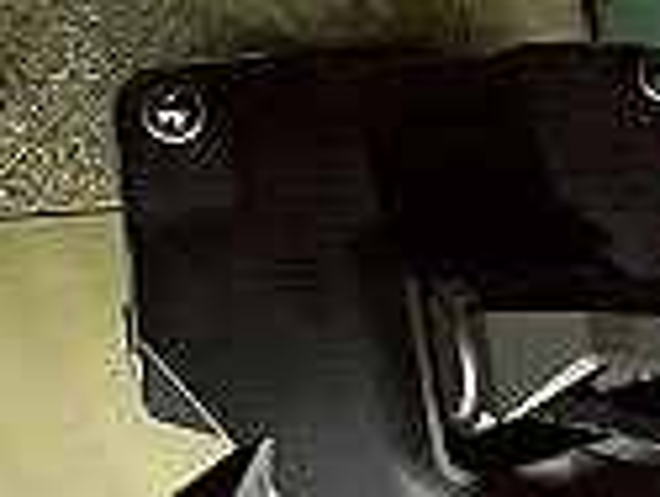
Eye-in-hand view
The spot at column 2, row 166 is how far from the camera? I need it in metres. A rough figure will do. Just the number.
0.65

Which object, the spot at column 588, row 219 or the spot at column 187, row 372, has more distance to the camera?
spot at column 588, row 219

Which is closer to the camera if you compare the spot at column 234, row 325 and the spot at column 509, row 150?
spot at column 234, row 325

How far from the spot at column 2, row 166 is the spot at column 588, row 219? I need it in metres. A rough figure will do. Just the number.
0.74

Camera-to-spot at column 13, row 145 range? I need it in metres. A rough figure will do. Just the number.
0.66

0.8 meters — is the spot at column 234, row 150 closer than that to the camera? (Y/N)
Y.

